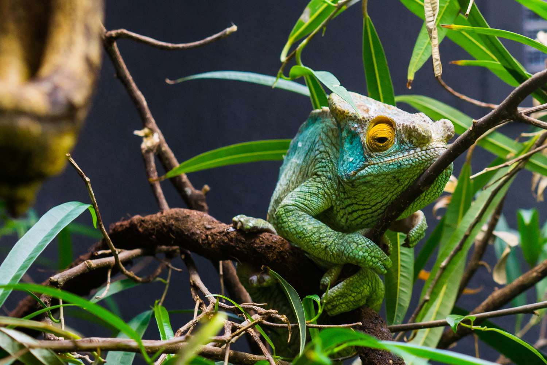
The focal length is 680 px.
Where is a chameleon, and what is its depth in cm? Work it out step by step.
Location: (350, 192)
Endpoints: (252, 294), (396, 109)
Span in the image = √((396 - 252)² + (294 - 109)²) = 234 px
Actual span ≈ 13.3 cm
Depth = focal length · actual span / span in the image = 680 · 13.3 / 234 = 38.6 cm
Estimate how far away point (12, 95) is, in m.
0.22
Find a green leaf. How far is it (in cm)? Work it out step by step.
Location: (467, 242)
Endpoints: (416, 319), (505, 168)
Span in the image = √((505 - 416)² + (319 - 168)²) = 175 px
Actual span ≈ 12.0 cm
Depth = focal length · actual span / span in the image = 680 · 12.0 / 175 = 46.6 cm
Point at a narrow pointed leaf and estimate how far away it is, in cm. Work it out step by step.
Location: (249, 79)
Endpoints: (169, 82), (307, 88)
Span in the image = √((307 - 169)² + (88 - 82)²) = 138 px
Actual span ≈ 10.0 cm
Depth = focal length · actual span / span in the image = 680 · 10.0 / 138 = 49.3 cm
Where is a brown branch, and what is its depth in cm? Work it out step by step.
Location: (150, 124)
Endpoints: (104, 30), (198, 209)
Span in the image = √((198 - 104)² + (209 - 30)²) = 202 px
Actual span ≈ 15.6 cm
Depth = focal length · actual span / span in the image = 680 · 15.6 / 202 = 52.5 cm
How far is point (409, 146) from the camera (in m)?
0.37
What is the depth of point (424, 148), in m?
0.37
